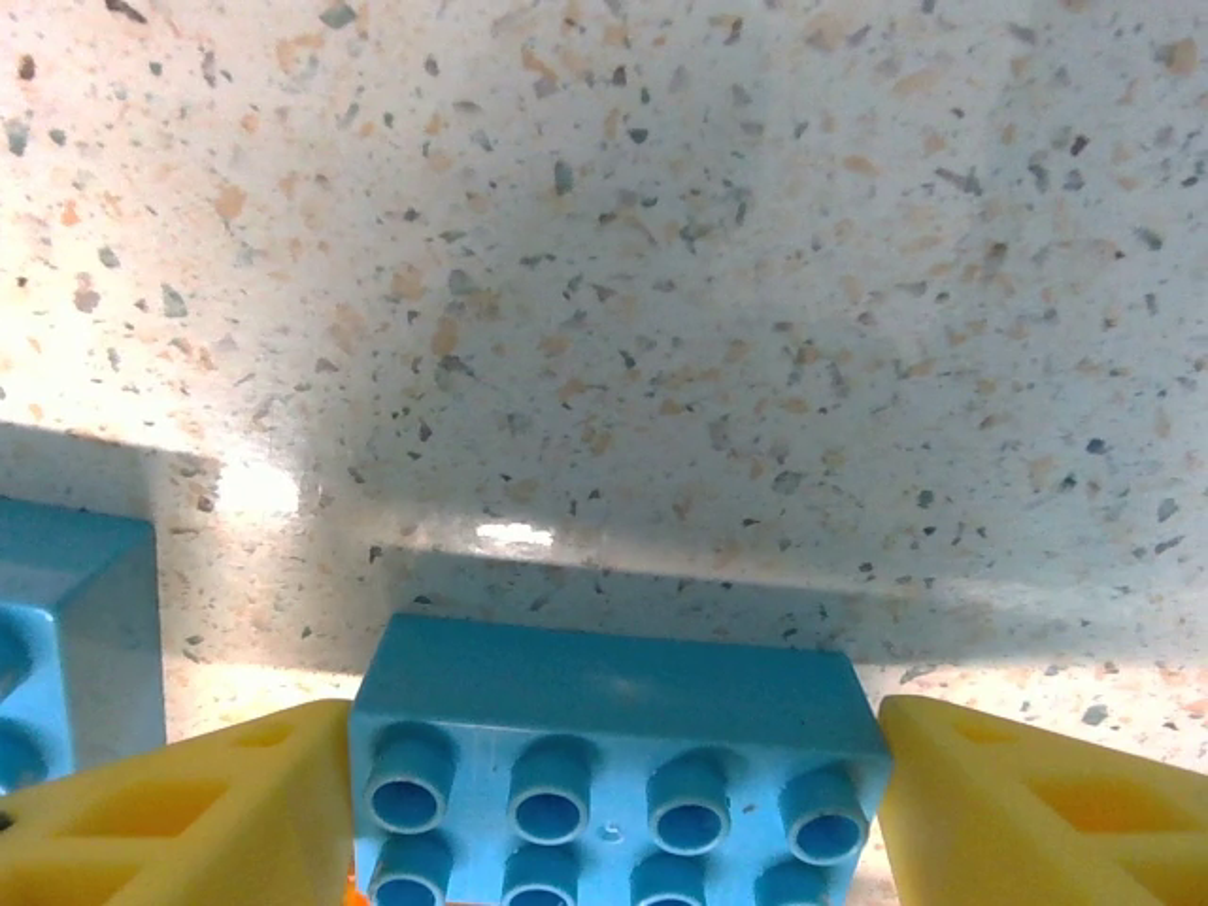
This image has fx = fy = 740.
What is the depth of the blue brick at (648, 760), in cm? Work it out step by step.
Real span ≈ 6.3 cm
Edge pixels: (352, 760), (888, 760)
Span in the image = 888 − 352 = 536 px
Depth = focal length × real span / span in the image = 740 × 6.3 / 536 = 8.7 cm
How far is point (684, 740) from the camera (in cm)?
8.5
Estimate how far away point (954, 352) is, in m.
0.085
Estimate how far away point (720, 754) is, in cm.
8.6
